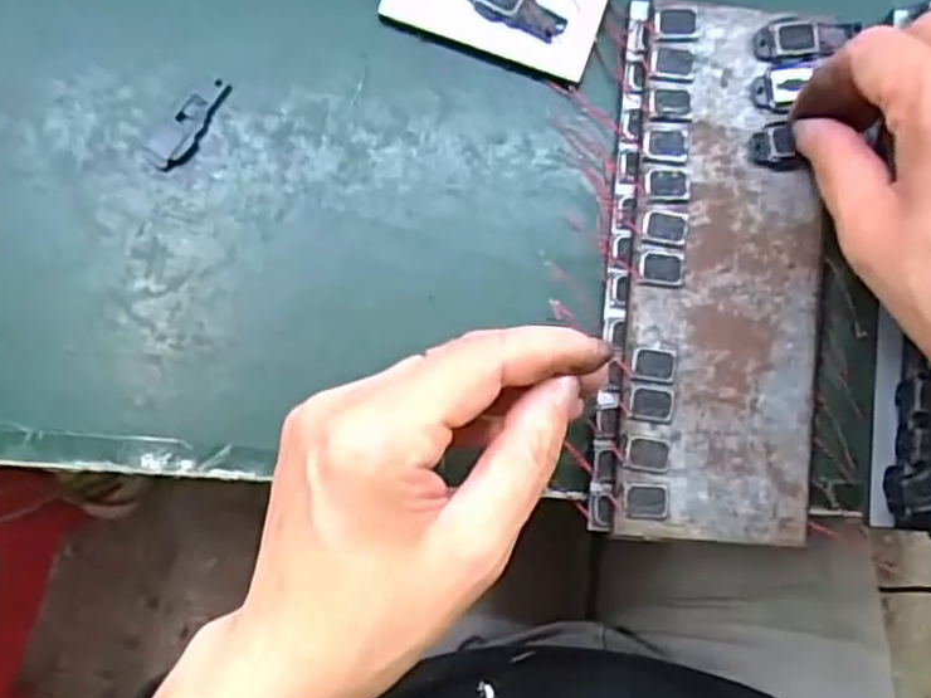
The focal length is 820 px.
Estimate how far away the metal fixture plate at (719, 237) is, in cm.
30.6
